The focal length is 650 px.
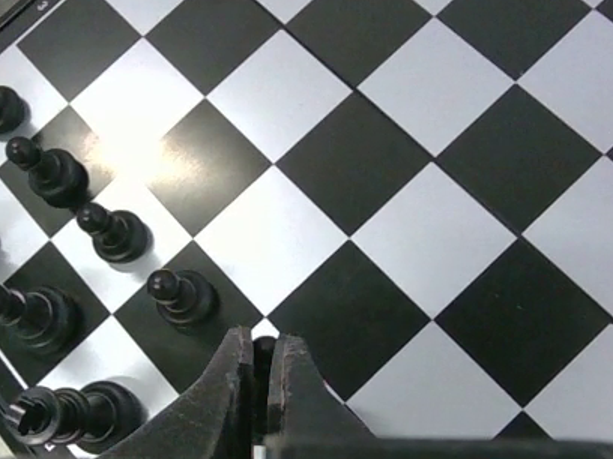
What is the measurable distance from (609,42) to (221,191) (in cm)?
11.7

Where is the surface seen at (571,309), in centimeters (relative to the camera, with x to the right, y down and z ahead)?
(6.8, 2.1, 16.7)

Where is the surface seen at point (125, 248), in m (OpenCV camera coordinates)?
(-0.051, 0.005, 0.184)

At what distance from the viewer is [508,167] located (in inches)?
7.10

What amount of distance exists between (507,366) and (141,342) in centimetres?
9.8

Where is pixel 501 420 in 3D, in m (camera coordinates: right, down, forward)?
(0.049, 0.048, 0.161)

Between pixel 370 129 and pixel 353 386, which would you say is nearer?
pixel 353 386

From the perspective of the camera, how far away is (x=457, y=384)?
16.5 centimetres

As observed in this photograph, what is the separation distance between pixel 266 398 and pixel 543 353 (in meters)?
0.085

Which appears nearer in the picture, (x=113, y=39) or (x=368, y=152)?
(x=368, y=152)

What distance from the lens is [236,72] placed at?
20.1 cm

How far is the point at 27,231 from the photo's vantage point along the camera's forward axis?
0.641ft

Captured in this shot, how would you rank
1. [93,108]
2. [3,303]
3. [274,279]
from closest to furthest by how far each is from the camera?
[3,303] < [274,279] < [93,108]

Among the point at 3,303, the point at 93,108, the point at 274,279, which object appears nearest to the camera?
the point at 3,303

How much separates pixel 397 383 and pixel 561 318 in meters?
0.045

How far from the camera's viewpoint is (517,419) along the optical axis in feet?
0.527

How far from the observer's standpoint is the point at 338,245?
180 mm

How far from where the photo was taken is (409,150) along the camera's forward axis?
18.6 centimetres

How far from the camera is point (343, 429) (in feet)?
0.300

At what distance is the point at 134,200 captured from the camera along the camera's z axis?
19.3cm

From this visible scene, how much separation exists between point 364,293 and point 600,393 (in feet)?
0.210

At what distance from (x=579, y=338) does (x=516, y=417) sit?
0.085 ft

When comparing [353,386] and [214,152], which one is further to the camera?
[214,152]
